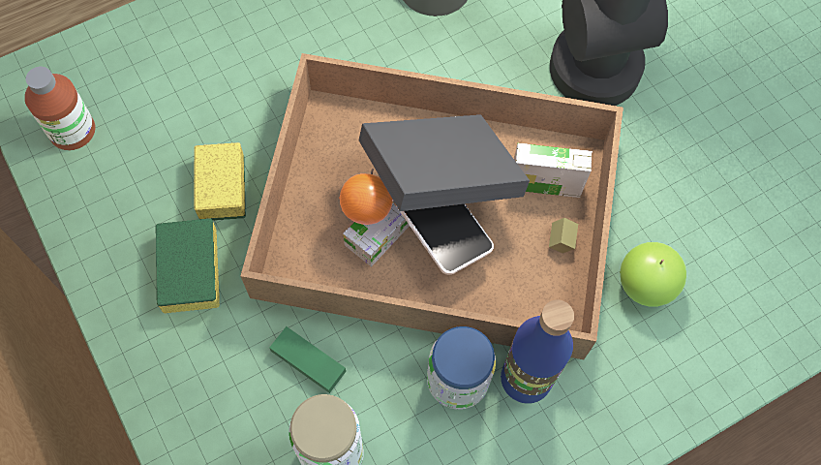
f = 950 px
### How far does the block @ 308,359 sit from pixel 406,450? Say it as you would aloud.
fifteen centimetres

### the depth at the jar @ 460,367? Say it as you would aloud.
one hundred centimetres

### How far back from the lens is pixel 416,248? Say it as you would aloud.
one hundred sixteen centimetres

### How far into the scene is the block @ 308,359, counting from the camera? Say it as you would aloud.
one hundred nine centimetres

### Let me know the depth of the sponge @ 187,265. Say it as you would aloud.
one hundred twelve centimetres

### Which is further off, pixel 406,450 or pixel 349,120?
pixel 349,120

